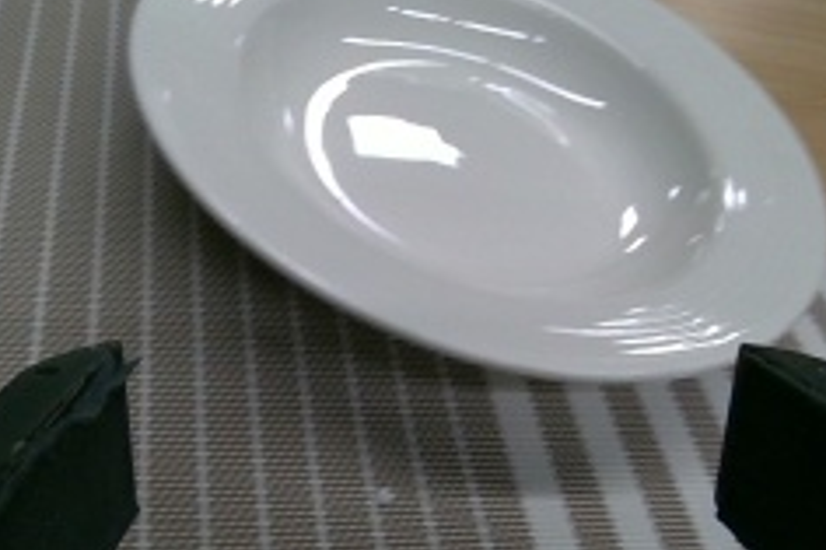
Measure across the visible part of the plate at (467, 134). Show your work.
Actual span ~ 19.9 cm
Edges: (137, 9), (816, 281)
Apparent span = sqrt((816 - 137)**2 + (281 - 9)**2) = 731 px
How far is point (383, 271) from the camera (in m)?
0.175
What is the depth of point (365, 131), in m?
0.249
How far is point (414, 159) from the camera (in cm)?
24.9
